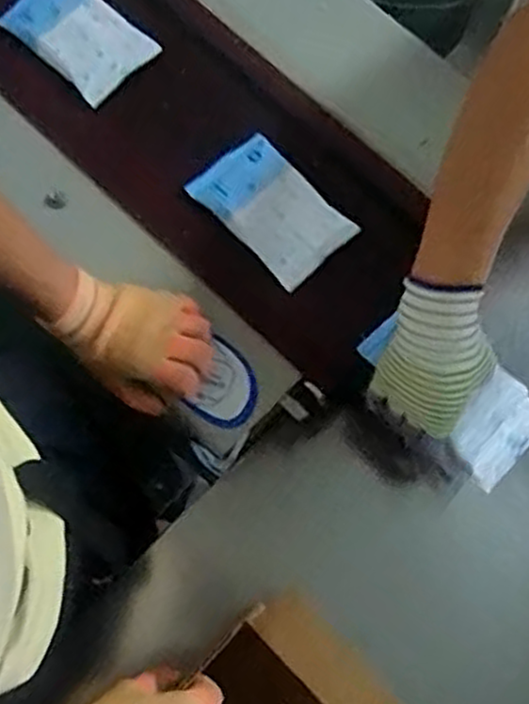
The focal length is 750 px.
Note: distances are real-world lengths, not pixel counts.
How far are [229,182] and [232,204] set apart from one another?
0.068ft

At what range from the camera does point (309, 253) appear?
2.198ft

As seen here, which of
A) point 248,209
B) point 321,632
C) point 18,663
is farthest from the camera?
point 248,209

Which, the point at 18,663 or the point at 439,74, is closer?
the point at 18,663

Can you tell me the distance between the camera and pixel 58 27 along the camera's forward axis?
71.8cm

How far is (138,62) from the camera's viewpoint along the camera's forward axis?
28.52 inches

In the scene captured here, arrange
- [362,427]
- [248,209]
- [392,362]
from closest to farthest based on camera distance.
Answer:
[392,362] < [248,209] < [362,427]

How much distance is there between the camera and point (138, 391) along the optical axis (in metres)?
0.63

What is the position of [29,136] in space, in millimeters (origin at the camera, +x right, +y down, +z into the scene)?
(-212, -191, 696)

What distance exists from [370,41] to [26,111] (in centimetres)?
32.7

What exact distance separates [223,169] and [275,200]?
0.05 metres

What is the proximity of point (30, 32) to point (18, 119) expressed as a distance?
0.08m

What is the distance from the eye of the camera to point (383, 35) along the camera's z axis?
746 millimetres

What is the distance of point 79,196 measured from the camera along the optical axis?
688 mm

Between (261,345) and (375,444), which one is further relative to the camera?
(375,444)

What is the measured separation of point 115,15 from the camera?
73.2 centimetres

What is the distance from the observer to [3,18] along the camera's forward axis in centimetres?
72.7

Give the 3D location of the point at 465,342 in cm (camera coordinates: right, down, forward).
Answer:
(14.6, -0.5, 55.9)

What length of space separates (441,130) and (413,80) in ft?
0.19

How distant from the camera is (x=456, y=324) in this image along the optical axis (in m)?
0.56

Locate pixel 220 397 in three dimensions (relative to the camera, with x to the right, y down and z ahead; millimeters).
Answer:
(-37, 40, 635)

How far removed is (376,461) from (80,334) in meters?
0.33

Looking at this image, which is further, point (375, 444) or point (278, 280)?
point (375, 444)
